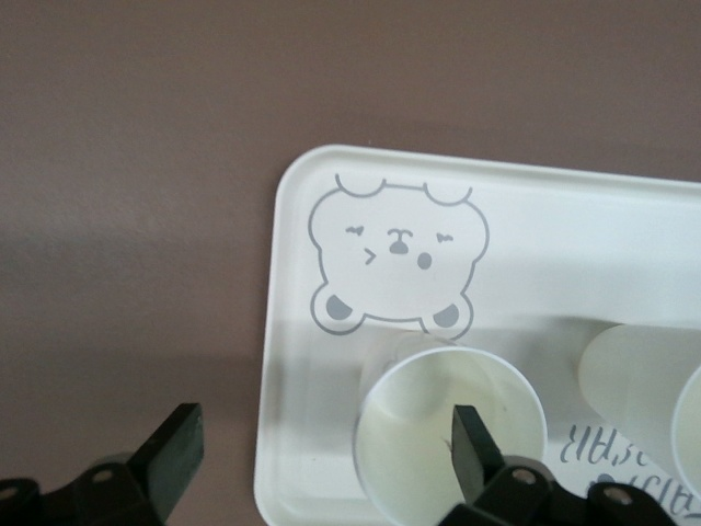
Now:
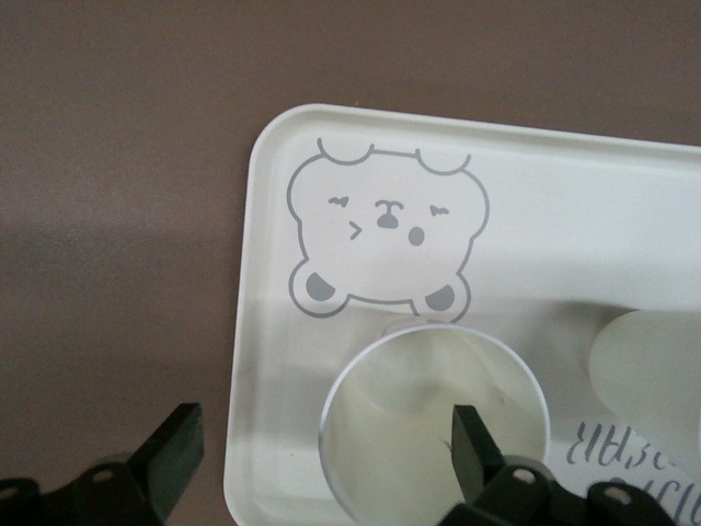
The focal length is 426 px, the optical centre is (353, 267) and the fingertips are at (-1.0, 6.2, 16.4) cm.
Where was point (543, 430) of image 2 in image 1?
[541, 434]
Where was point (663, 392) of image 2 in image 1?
[642, 400]
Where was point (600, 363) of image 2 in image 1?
[589, 372]
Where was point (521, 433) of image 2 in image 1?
[522, 437]
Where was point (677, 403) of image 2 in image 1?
[654, 409]
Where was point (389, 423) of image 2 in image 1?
[402, 429]
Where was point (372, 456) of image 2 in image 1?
[392, 459]
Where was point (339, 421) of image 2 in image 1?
[361, 429]
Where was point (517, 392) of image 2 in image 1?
[517, 401]
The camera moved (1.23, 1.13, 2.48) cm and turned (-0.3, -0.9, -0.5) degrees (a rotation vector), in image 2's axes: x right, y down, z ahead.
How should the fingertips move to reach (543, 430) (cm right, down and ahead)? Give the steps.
In image 1: (541, 434)
Lens distortion: small
Without the rotation = (541, 434) rotated by (0.3, 0.9, 0.5) degrees = (547, 434)
Disparity in x = 547 − 543 = 4 px, too small to triangulate
Estimated depth ≈ 15.8 cm
Right of the camera = (x − centre x) × depth / focal length = (543 − 353) × 15.8 / 426 = 7.0 cm
Down from the camera = (y − centre y) × depth / focal length = (430 − 267) × 15.8 / 426 = 6.0 cm
From the fingertips = (right, down, depth) − fingertips = (7.0, 6.0, 15.8) − (-1.0, 6.2, 16.4) = (8.0, -0.2, -0.6) cm
Would the fingertips close on that exact spot? no
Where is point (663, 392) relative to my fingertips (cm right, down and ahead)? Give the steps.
In image 1: (642, 400)
Lens distortion: small
Without the rotation = (642, 400) rotated by (0.3, 0.9, 0.5) degrees = (650, 402)
Disparity in x = 650 − 663 = -13 px
Pixels from centre = 650 − 353 = 297 px
Depth = (focal length × move right − pixels from centre × move ahead) / disparity = (426 × 1.23 − 297 × 2.48) / (-13) = (523.98 − 736.56) / (-13) = -212.58 / (-13) = 16.4 cm
Right of the camera ≈ 12.1 cm
Down from the camera ≈ 4.9 cm
From the fingertips = (right, down, depth) − fingertips = (12.1, 4.9, 16.4) − (-1.0, 6.2, 16.4) = (13.1, -1.3, 0.0) cm
Would the fingertips close on that exact spot? no
